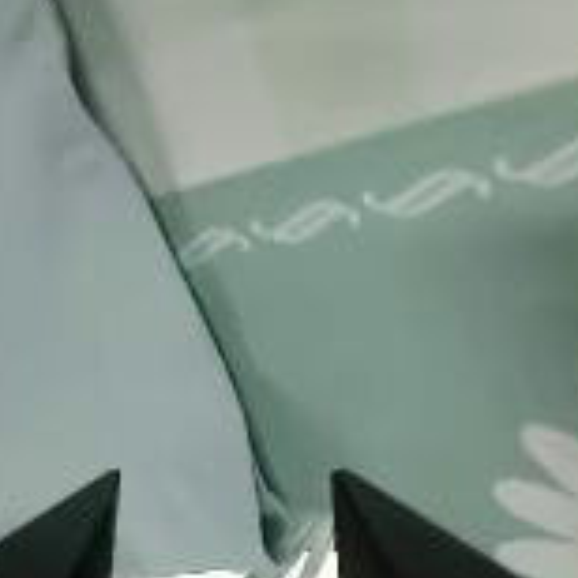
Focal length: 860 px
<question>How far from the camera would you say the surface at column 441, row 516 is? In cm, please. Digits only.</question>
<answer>26.4</answer>
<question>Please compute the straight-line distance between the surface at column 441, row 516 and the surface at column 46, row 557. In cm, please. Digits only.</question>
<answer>15.4</answer>
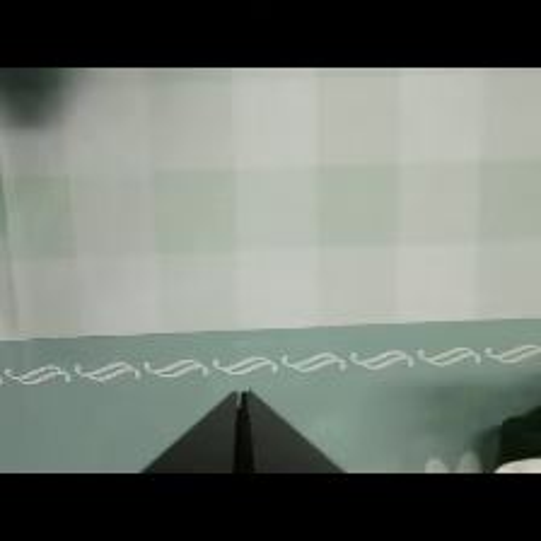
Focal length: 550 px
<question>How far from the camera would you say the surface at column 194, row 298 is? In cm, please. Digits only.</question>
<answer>29.3</answer>
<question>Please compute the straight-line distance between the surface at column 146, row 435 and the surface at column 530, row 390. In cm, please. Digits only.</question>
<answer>21.3</answer>
